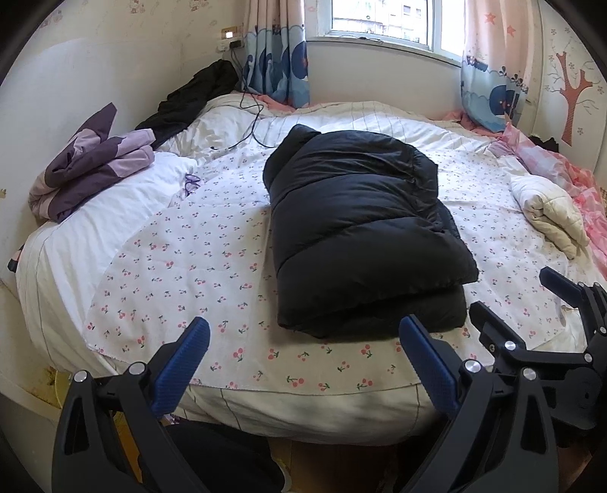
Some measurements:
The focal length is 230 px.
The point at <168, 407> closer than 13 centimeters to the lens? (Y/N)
Y
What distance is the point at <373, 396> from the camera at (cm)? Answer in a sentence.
The point at <373, 396> sits 23.1 centimeters from the camera.
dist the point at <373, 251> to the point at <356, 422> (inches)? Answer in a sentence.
Measured point to point, the point at <373, 251> and the point at <356, 422> are 8.2 inches apart.
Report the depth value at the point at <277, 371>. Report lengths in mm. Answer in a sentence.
The point at <277, 371> appears at a camera distance of 251 millimeters.
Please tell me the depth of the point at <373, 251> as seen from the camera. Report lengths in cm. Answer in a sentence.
Along the camera's viewing axis, the point at <373, 251> is 21.6 centimeters out.
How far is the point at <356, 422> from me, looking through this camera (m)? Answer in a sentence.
Along the camera's viewing axis, the point at <356, 422> is 0.225 meters out.
